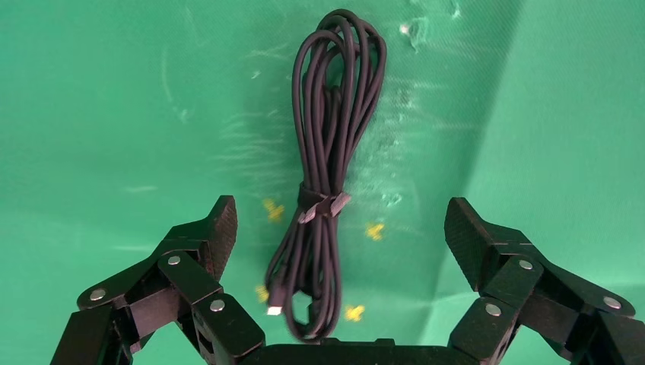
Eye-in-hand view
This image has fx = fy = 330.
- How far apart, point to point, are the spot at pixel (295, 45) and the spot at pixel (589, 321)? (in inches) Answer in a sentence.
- I get 7.4 inches.
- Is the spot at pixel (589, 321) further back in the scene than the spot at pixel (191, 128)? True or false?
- false
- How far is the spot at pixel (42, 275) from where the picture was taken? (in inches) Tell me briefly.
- Somewhere near 9.8 inches.
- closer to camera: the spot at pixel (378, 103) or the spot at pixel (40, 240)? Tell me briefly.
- the spot at pixel (378, 103)
